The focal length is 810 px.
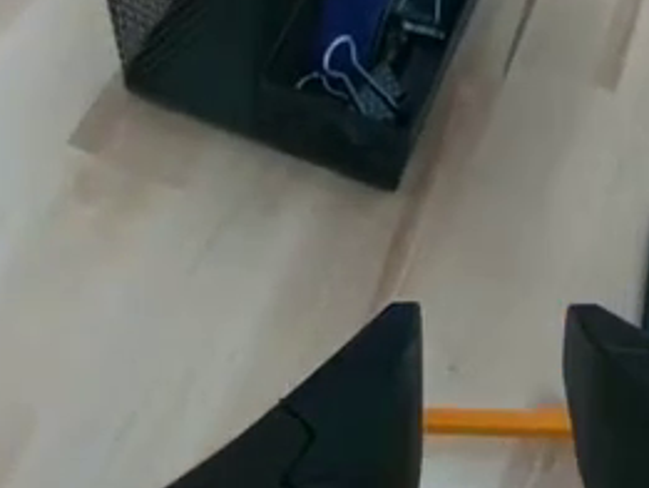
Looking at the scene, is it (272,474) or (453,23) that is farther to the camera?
(453,23)

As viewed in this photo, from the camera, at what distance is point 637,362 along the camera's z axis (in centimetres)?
8.3

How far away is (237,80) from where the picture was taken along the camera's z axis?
0.862 ft

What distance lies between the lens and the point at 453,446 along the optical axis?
9.62 inches

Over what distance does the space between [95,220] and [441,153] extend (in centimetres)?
12.0

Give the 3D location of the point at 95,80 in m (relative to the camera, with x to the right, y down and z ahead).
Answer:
(-0.080, -0.058, 0.294)

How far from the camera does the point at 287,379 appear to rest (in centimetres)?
25.1

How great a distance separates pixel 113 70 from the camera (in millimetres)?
297

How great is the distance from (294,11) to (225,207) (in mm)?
71

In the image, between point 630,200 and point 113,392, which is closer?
point 113,392

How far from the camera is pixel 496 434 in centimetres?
24.5

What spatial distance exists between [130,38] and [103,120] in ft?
0.117

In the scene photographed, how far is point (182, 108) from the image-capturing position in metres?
0.285

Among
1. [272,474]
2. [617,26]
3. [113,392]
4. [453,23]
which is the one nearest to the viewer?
[272,474]

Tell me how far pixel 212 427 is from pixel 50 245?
0.078 m

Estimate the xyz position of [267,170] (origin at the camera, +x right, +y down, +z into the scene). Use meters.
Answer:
(-0.019, -0.026, 0.282)

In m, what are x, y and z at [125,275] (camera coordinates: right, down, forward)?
(-0.061, 0.009, 0.263)

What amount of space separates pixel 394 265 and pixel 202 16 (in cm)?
9.9

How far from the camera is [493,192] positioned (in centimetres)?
28.4

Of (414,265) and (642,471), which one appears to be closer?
(642,471)

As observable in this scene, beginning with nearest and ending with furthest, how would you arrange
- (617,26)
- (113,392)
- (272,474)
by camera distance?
(272,474) < (113,392) < (617,26)

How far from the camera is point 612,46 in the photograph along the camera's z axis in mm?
317

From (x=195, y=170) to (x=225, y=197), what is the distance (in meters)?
0.015
